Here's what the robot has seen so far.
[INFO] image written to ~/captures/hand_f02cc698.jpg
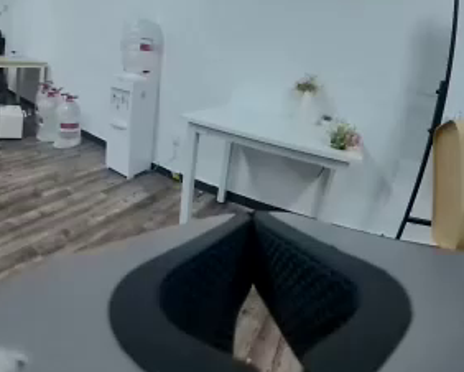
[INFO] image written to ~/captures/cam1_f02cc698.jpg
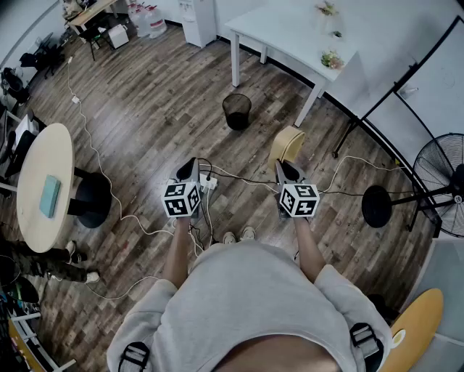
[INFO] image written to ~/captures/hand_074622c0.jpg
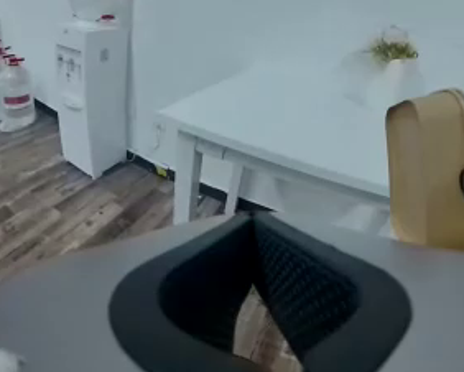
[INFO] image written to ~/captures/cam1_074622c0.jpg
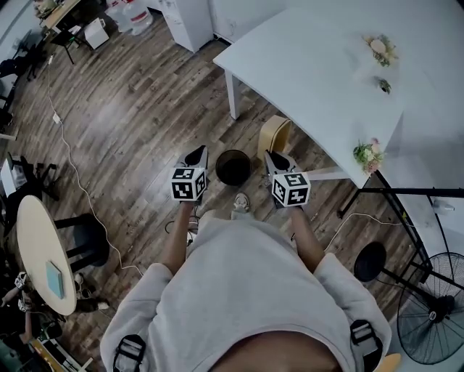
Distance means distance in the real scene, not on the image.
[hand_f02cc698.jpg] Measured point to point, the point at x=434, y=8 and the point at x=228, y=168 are 5.9 ft apart.
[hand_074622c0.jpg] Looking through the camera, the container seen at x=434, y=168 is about 0.6 ft away.
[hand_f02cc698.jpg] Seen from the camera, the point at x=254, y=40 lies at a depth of 4.8 ft.
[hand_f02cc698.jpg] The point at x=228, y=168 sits 6.2 ft from the camera.
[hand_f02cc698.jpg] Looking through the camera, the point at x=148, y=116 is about 6.6 ft away.
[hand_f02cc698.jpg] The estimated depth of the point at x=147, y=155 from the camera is 7.2 ft.
